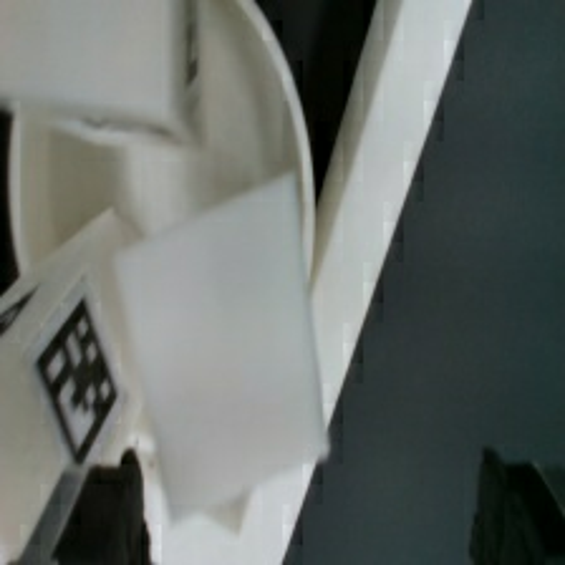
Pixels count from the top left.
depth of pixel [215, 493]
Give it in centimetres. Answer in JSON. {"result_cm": 8.8}
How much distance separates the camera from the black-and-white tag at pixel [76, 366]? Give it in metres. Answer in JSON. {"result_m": 0.116}
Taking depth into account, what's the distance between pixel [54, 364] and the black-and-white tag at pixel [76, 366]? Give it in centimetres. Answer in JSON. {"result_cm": 0.8}
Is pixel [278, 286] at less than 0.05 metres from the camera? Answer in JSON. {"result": false}
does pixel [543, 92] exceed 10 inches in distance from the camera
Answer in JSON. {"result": false}
